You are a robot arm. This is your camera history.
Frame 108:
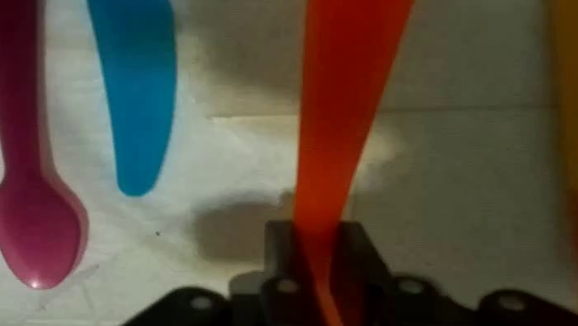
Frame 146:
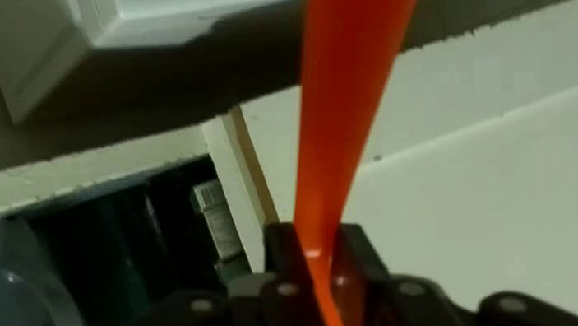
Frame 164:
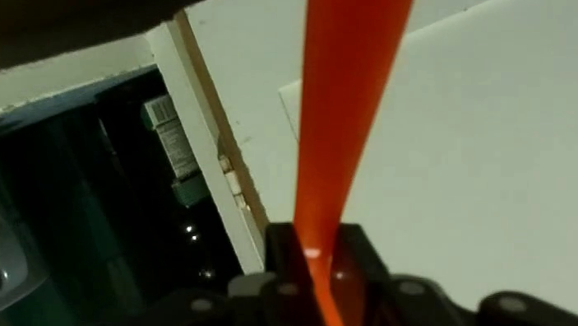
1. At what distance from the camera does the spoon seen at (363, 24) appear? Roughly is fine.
From the lens, the spoon seen at (363, 24) is about 13 cm away.
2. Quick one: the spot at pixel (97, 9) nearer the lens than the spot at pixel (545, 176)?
No.
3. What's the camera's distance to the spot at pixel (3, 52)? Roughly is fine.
Measured from the camera, the spot at pixel (3, 52) is 58 cm away.
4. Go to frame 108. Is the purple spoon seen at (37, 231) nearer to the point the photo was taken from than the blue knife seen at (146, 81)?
No.
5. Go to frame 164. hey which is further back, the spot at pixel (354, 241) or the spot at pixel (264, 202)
From the camera's viewpoint, the farther of the spot at pixel (354, 241) and the spot at pixel (264, 202) is the spot at pixel (264, 202).
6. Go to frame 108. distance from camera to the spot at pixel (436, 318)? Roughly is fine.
The camera is separated from the spot at pixel (436, 318) by 12 cm.
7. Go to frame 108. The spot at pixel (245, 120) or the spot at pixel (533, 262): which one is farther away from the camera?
Checking the spot at pixel (245, 120) against the spot at pixel (533, 262), the farther from the camera turns out to be the spot at pixel (533, 262).
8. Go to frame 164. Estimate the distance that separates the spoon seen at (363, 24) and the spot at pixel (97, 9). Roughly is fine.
The spoon seen at (363, 24) and the spot at pixel (97, 9) are 55 cm apart.
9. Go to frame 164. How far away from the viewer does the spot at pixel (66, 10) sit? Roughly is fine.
Looking through the camera, the spot at pixel (66, 10) is about 57 cm away.
